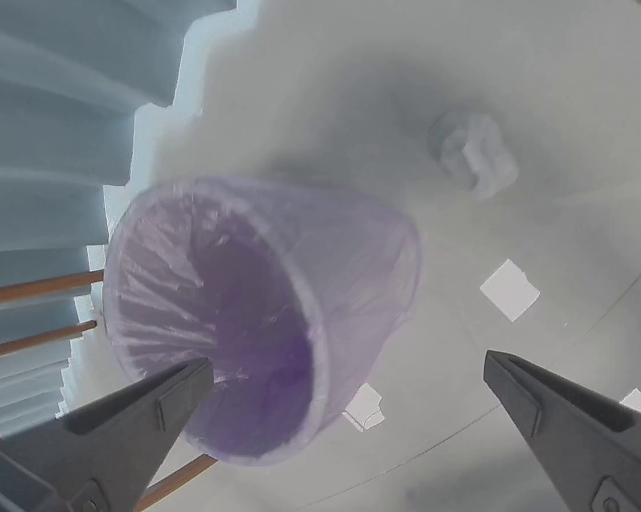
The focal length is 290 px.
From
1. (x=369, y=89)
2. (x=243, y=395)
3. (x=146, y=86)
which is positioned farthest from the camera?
(x=146, y=86)

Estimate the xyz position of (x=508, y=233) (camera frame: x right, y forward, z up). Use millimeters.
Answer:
(231, 320, 23)

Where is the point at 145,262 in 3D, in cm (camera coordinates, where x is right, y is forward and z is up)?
(-15.7, 24.8, -0.9)

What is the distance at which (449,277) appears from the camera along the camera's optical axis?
35.8 cm

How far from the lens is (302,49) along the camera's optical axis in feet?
1.32

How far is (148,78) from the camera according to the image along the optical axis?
1.390 ft

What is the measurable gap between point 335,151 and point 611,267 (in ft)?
1.33

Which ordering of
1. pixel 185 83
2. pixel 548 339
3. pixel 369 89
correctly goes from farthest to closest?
pixel 185 83 → pixel 369 89 → pixel 548 339

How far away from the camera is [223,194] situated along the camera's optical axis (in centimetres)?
19.1

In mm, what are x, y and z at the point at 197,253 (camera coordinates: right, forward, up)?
(-110, 257, 0)

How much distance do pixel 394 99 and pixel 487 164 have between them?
165 millimetres

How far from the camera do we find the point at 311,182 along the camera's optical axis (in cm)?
43.1

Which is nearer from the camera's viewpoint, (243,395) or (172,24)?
(243,395)

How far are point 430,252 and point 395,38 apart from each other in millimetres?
309

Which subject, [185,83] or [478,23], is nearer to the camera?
[478,23]

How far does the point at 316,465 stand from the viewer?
496 millimetres

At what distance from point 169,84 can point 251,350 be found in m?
0.49

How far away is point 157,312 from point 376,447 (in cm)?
39.2

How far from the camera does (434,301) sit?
1.216ft

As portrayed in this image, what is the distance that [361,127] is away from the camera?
1.253ft

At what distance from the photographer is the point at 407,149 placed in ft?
1.18

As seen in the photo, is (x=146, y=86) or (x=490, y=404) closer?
(x=490, y=404)

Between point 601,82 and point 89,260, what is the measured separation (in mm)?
1114
